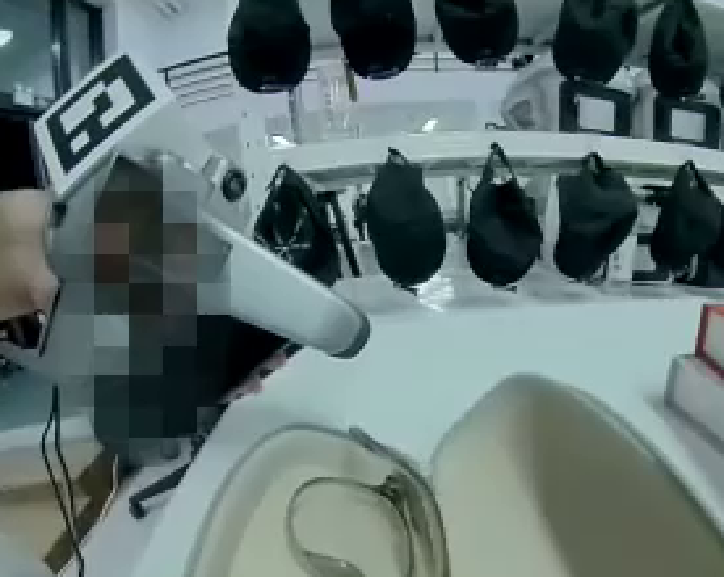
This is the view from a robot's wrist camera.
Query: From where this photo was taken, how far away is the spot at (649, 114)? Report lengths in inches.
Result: Approximately 35.0 inches.
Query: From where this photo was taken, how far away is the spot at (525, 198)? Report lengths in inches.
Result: Approximately 29.8 inches.
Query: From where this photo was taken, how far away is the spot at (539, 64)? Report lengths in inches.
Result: Approximately 35.6 inches.
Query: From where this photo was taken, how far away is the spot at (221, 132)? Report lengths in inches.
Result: Approximately 227.9 inches.
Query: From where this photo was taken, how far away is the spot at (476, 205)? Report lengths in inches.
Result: Approximately 30.1 inches.
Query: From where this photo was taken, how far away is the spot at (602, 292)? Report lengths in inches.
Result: Approximately 35.6 inches.
